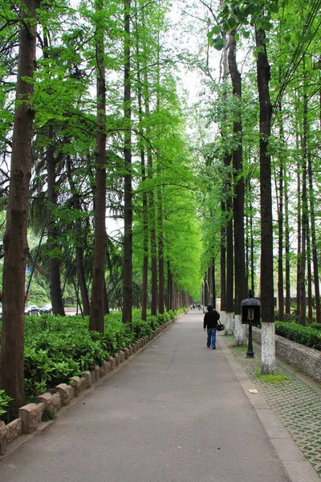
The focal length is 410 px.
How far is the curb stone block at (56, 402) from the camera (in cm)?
603.9
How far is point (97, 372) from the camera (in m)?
8.812
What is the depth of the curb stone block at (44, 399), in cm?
575.8
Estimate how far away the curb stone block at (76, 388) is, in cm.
719.9
